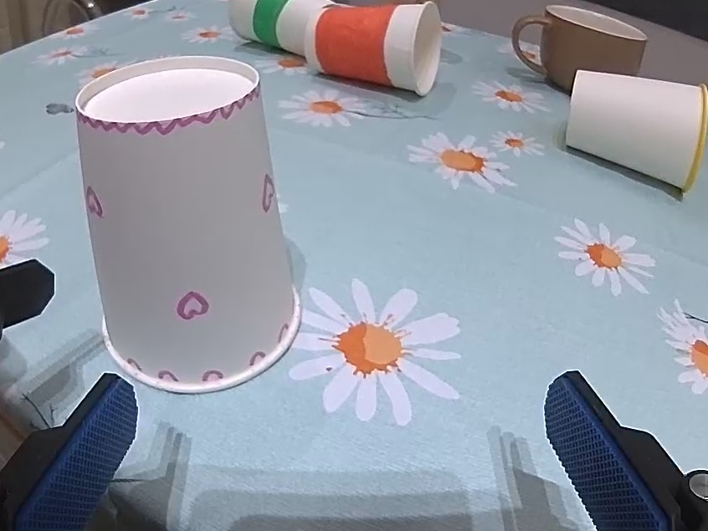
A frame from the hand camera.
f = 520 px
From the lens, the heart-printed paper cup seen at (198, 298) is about 14.3 cm away.
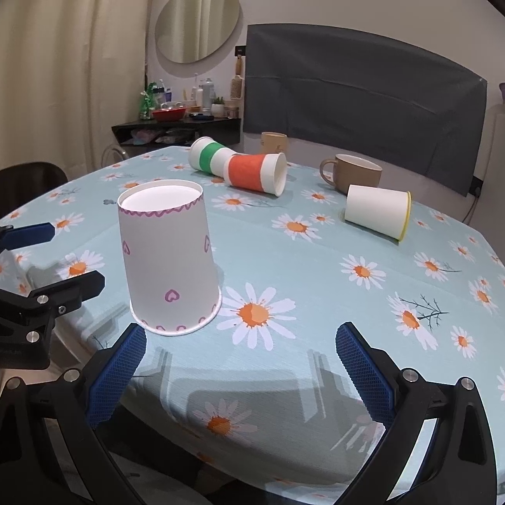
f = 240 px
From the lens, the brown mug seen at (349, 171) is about 37.7 cm away.
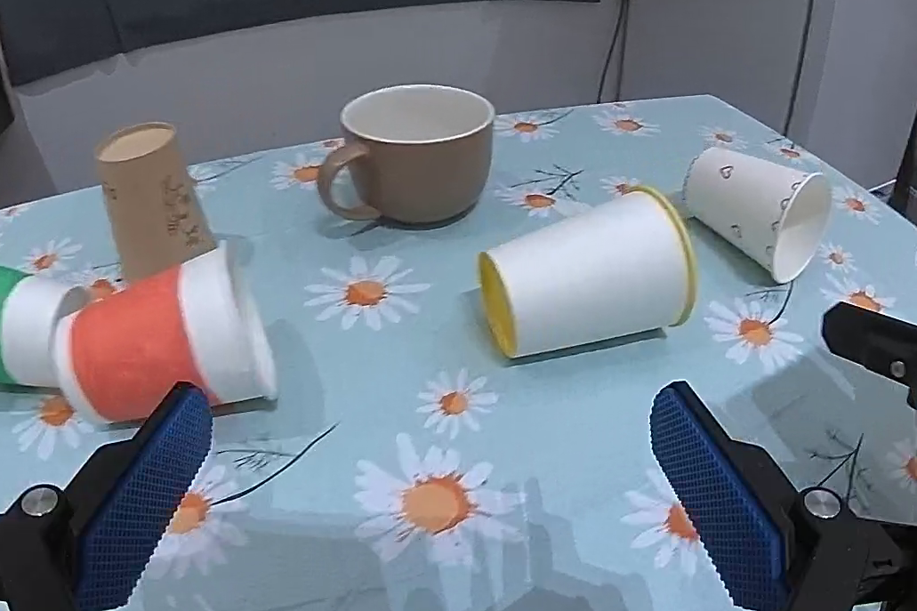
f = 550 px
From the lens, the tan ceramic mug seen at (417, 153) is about 31.4 cm away.
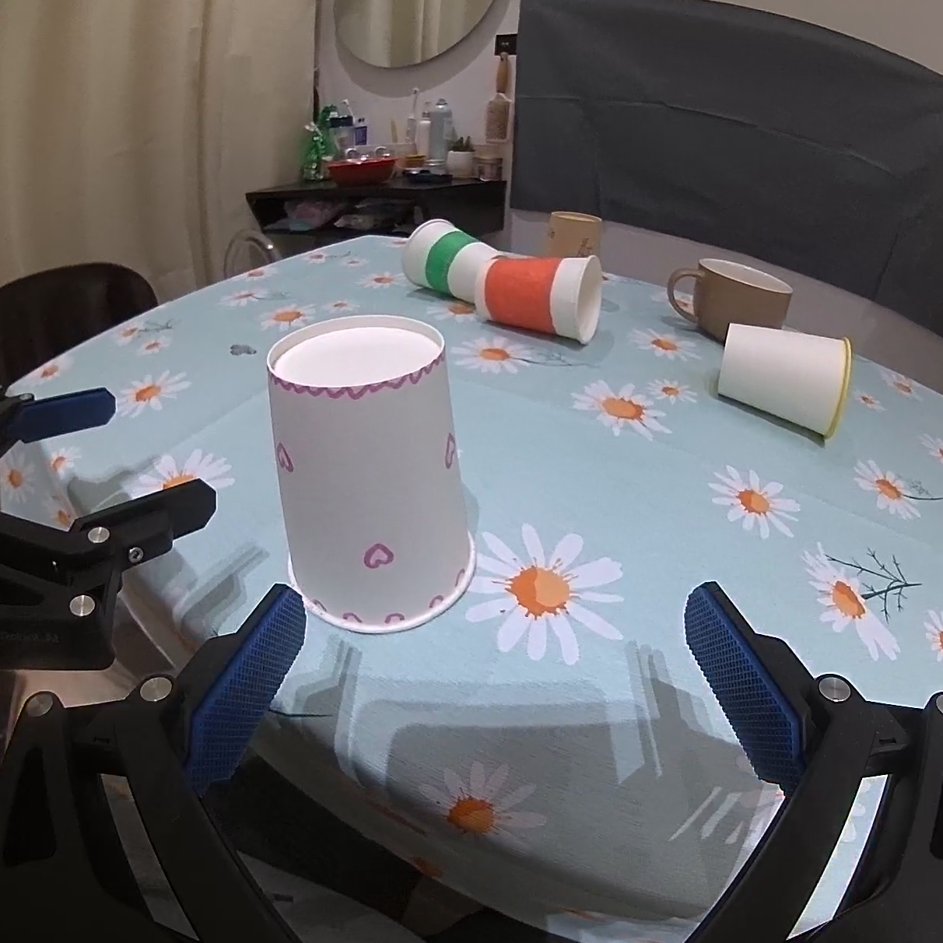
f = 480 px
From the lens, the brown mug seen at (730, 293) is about 37.2 cm away.
